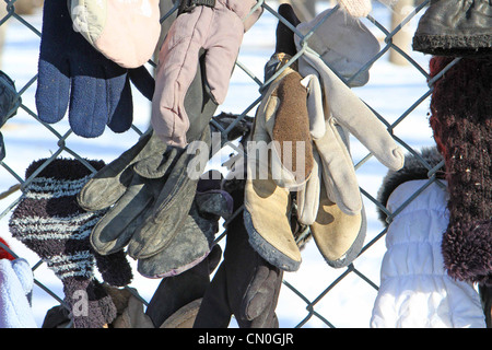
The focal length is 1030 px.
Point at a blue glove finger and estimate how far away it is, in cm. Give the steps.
Pixel: (119, 103)
Edges: (119, 76), (120, 131)
Size in pixels = √((120 - 119)² + (131 - 76)²) = 55 px
Physical size ≈ 4.6 cm
Depth = focal length · physical size / size in pixels = 1030 · 4.6 / 55 = 86.1 cm
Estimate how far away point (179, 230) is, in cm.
84.2
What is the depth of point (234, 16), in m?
0.830
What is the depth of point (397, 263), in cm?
85.2
